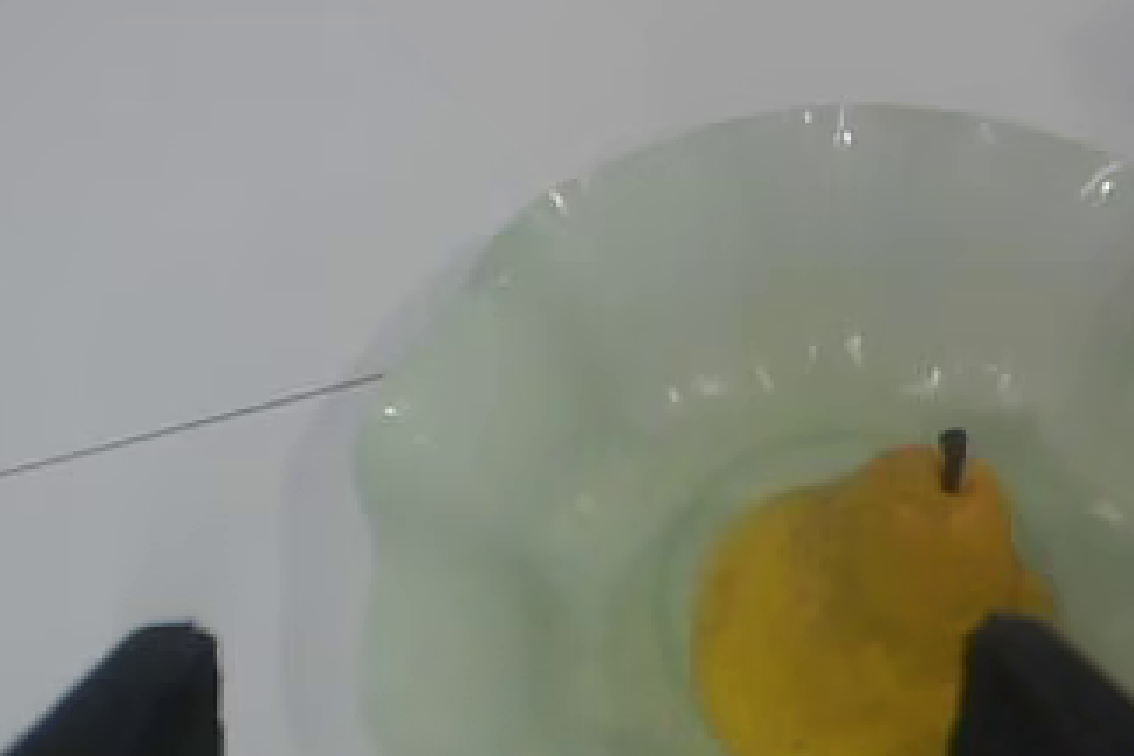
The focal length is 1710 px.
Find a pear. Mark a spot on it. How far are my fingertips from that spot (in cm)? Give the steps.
Where the fingertips would meet: pixel (584, 744), depth ≈ 12.0 cm
Pear: pixel (848, 628), depth ≈ 32.8 cm
Ahead = object depth - fingertip depth = 32.8 - 12.0 = 20.8 cm
Right of the fingertips ≈ 5.4 cm
Down from the fingertips ≈ 3.3 cm
Distance = √(ahead² + right² + down²) = √(20.8² + 5.4² + 3.3²) = 21.7 cm
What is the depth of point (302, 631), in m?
0.42
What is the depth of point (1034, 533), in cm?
40.5
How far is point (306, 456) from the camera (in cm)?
45.3
